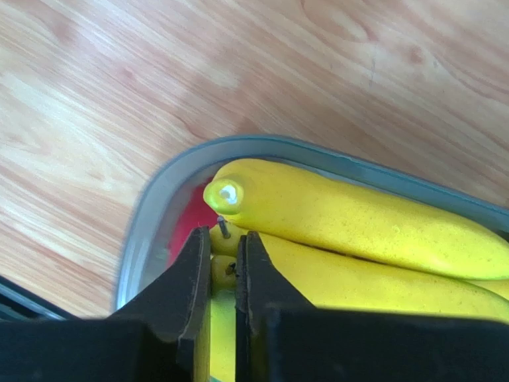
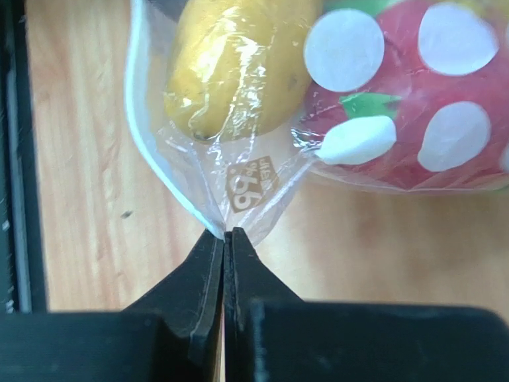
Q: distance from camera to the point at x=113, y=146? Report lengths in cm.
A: 35.8
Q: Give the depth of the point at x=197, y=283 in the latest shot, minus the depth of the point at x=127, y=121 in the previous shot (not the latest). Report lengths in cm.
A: -21.1
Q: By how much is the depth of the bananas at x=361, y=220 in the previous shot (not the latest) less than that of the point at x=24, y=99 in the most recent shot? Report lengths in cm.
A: 22.6
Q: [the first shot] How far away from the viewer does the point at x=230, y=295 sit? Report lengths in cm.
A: 8.8
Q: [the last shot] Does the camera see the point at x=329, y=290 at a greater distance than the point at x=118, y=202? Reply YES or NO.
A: NO
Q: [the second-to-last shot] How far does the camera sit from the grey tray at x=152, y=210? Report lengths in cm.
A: 24.8
